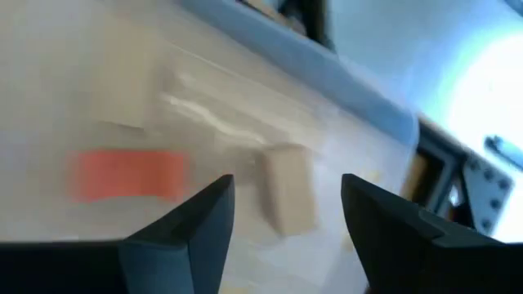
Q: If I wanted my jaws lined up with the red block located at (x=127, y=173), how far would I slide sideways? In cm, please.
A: 9.7 centimetres to the left
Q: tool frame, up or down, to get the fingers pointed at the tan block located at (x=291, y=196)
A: down
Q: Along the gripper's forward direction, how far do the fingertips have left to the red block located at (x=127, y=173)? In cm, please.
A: ~5.6 centimetres
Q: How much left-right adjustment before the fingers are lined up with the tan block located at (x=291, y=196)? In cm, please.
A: 1.1 centimetres to the right
